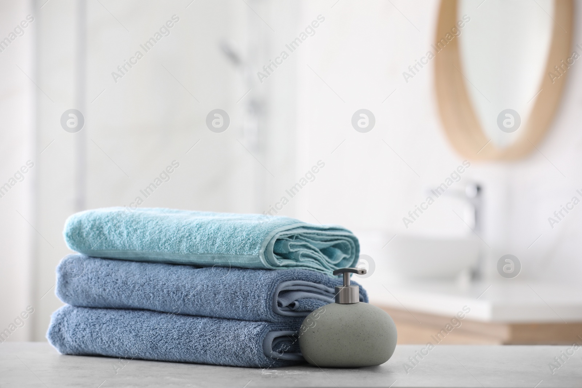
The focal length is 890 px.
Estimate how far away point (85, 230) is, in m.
1.08
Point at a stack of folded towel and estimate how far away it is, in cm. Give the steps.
Location: (195, 284)
Opposite edges: (56, 291), (363, 289)
Size in the image = sqrt((363 - 56)^2 + (291 - 289)^2) = 307 px
Physical size: about 34.8 cm
Depth = focal length * physical size / size in the image = 890 * 34.8 / 307 = 100.9 cm
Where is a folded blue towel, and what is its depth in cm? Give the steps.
Location: (195, 289)
Opposite edges: (58, 280), (367, 300)
Size in the image = sqrt((367 - 58)^2 + (300 - 280)^2) = 310 px
Physical size: about 34.9 cm
Depth = focal length * physical size / size in the image = 890 * 34.9 / 310 = 100.2 cm
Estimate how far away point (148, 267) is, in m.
1.03
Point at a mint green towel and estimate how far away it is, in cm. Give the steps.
Location: (212, 239)
Opposite edges: (65, 230), (358, 249)
Size in the image = sqrt((358 - 65)^2 + (249 - 230)^2) = 294 px
Physical size: about 33.8 cm
Depth = focal length * physical size / size in the image = 890 * 33.8 / 294 = 102.3 cm
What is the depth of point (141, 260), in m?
1.05
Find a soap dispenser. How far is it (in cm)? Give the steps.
Location: (348, 330)
Opposite edges: (299, 344), (391, 318)
Size in the image = sqrt((391 - 299)^2 + (344 - 318)^2) = 96 px
Physical size: about 10.3 cm
Depth = focal length * physical size / size in the image = 890 * 10.3 / 96 = 95.5 cm
